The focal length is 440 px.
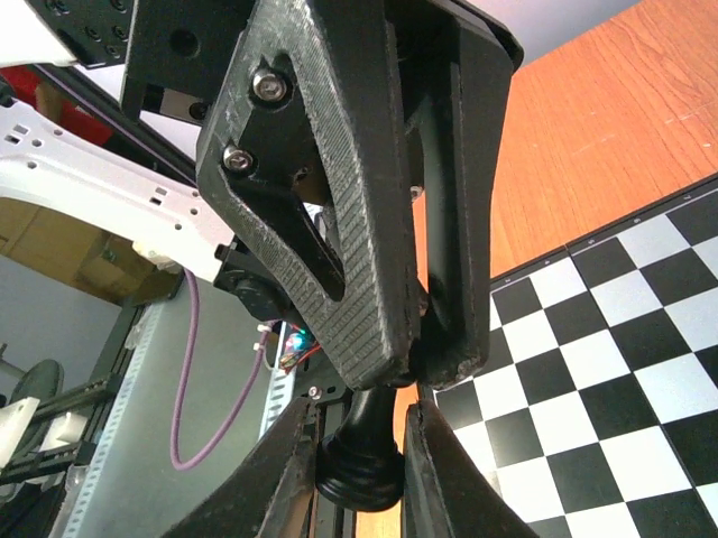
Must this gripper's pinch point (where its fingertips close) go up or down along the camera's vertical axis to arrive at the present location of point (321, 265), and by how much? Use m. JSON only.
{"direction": "up", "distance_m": 0.033}

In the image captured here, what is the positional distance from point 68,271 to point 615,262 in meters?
3.517

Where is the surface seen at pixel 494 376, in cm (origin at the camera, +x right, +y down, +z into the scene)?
(9.6, 7.7, 30.9)

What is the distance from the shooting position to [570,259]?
31.9 cm

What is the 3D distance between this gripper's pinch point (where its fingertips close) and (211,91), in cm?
9.0

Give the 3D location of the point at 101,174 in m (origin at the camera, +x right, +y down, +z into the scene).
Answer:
(-0.200, -0.072, 0.338)

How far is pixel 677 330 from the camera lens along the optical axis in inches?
9.96

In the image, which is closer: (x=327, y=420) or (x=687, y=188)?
(x=687, y=188)

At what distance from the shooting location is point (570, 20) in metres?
0.507

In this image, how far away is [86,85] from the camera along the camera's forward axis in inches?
23.47

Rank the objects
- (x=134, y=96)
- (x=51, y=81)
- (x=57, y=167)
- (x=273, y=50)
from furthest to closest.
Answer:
(x=51, y=81), (x=57, y=167), (x=134, y=96), (x=273, y=50)

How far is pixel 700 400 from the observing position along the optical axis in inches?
9.04

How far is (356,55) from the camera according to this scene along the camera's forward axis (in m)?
0.076

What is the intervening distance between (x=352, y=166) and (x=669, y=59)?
0.440m

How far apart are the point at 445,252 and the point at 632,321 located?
0.804 feet

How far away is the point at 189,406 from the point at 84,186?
33.6cm

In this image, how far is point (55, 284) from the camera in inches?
118.59

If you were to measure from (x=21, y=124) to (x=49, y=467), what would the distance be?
23.47 inches

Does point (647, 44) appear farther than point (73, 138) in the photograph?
Yes

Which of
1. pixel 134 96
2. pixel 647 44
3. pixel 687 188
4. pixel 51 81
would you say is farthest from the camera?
pixel 51 81

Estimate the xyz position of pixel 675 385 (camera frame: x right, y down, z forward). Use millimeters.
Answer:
(175, 65, 240)

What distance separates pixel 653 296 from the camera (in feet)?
0.888

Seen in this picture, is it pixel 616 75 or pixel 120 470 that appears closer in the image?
pixel 616 75

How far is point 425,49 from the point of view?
98 millimetres

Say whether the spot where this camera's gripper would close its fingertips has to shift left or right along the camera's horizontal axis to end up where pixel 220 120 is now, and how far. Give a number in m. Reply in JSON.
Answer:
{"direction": "left", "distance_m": 0.032}

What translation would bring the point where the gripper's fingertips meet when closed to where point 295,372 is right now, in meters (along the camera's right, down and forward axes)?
(-0.069, 0.080, 0.373)

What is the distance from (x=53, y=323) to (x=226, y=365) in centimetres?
307.3
